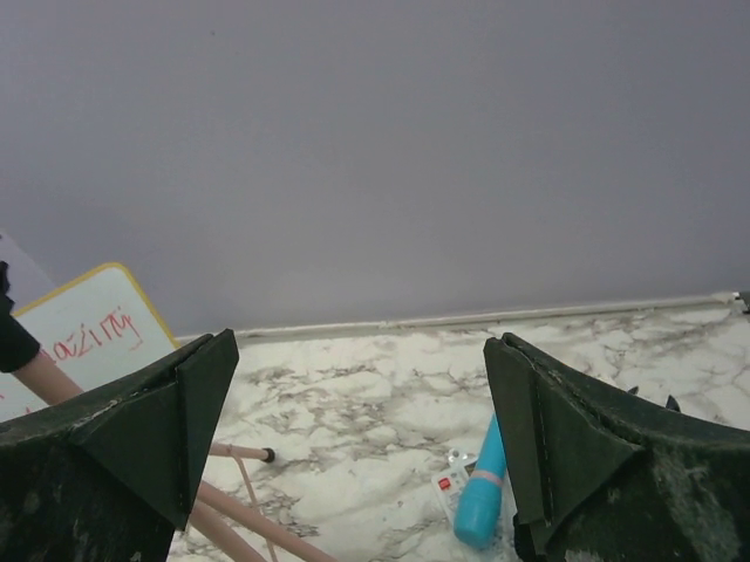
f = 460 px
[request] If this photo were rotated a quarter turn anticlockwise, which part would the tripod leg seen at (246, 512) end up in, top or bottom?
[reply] Bottom.
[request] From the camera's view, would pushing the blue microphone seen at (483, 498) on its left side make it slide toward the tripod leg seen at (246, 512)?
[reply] No.
